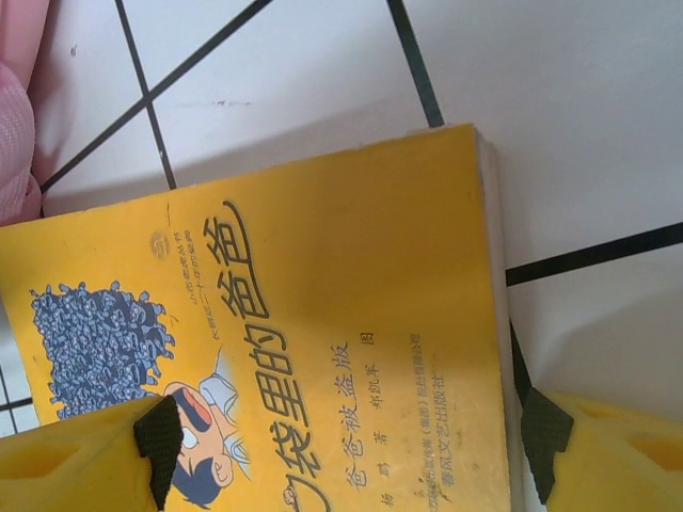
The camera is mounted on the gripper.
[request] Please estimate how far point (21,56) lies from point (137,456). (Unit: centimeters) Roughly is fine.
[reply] Somewhere around 18 cm.
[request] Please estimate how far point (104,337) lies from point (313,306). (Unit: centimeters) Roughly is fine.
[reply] Somewhere around 10 cm.
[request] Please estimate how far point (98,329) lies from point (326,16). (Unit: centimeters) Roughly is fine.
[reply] Somewhere around 14 cm.
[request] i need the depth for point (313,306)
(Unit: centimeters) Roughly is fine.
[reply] It's about 11 cm away.
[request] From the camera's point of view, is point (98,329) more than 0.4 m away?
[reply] nope
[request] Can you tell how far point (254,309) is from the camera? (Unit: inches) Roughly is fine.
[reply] 5 in from the camera.
